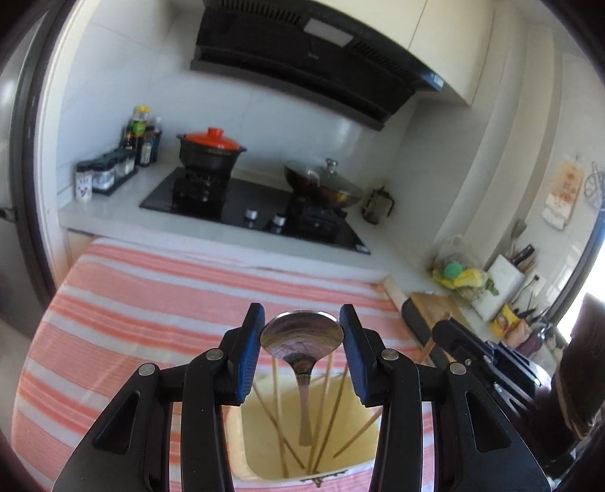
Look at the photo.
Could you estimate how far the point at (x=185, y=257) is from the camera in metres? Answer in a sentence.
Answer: In this image, the depth of the point at (x=185, y=257) is roughly 0.516 metres.
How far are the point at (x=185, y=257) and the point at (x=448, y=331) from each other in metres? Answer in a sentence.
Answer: distance from the point at (x=185, y=257) to the point at (x=448, y=331) is roughly 0.542 metres
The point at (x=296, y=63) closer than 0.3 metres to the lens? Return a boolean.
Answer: False
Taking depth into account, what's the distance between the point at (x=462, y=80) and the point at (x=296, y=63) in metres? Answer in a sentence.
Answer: The direct distance between the point at (x=462, y=80) and the point at (x=296, y=63) works out to 0.665 metres.
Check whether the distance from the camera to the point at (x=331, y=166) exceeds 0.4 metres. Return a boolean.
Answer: True
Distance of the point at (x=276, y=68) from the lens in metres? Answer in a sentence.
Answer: The distance from the camera to the point at (x=276, y=68) is 0.689 metres.
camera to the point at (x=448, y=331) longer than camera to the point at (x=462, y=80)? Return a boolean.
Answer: False
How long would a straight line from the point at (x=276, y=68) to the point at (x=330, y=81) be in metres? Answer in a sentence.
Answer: A string stretched from the point at (x=276, y=68) to the point at (x=330, y=81) would measure 0.217 metres.
